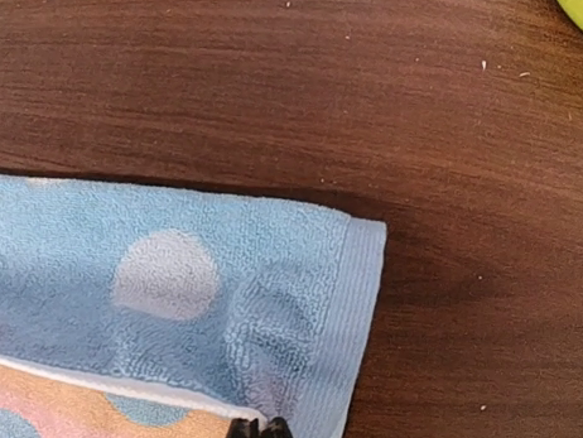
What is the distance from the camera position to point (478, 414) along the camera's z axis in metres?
0.156

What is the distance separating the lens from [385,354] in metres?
0.165

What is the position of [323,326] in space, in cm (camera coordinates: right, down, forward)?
(1.2, 3.8, 14.8)

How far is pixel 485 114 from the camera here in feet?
0.615

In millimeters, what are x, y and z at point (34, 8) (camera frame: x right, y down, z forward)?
(-166, -138, 220)

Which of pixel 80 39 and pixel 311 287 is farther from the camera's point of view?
pixel 80 39

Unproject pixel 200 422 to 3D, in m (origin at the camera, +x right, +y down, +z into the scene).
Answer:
(-0.036, 0.083, 0.158)

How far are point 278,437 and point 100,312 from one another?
11.0 centimetres

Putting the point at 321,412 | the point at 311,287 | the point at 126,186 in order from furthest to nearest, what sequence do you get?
the point at 126,186
the point at 311,287
the point at 321,412

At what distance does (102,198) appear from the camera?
7.01 inches

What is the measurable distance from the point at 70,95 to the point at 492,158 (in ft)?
0.707

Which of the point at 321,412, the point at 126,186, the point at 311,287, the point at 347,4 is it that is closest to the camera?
the point at 321,412

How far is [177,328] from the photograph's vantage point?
154mm

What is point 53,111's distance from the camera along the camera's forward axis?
199mm

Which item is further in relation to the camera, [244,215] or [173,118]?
[173,118]

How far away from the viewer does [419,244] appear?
175 millimetres

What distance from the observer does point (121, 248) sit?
0.173 m

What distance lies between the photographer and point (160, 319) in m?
0.159

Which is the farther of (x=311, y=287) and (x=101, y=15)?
(x=101, y=15)

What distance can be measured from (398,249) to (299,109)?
0.251ft

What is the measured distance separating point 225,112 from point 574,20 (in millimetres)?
200

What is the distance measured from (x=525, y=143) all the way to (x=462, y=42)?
0.201 ft

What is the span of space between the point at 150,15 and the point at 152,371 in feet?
0.607
